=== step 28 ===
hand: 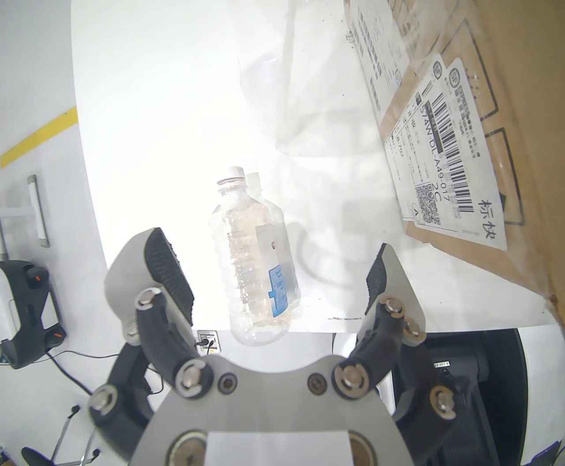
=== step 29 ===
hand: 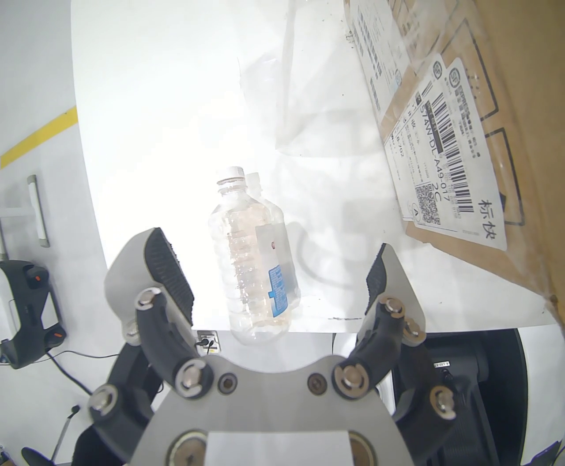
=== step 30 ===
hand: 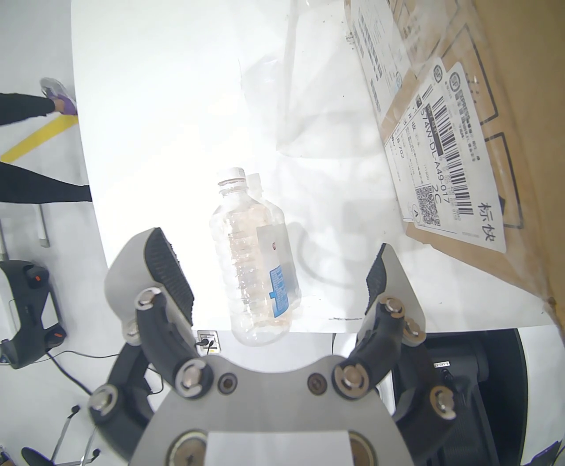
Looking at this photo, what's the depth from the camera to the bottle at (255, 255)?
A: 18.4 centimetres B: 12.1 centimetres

A

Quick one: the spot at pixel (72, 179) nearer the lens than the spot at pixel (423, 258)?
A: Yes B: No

B

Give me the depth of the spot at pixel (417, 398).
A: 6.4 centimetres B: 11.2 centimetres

A

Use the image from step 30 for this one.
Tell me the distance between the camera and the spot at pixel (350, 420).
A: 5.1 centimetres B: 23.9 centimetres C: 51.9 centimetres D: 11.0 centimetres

A

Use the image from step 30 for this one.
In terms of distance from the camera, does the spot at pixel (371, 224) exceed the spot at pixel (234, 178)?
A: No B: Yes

B

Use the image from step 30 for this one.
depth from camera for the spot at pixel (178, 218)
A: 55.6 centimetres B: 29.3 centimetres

B

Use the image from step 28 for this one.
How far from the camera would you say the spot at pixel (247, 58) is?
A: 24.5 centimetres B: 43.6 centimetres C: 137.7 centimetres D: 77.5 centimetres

A

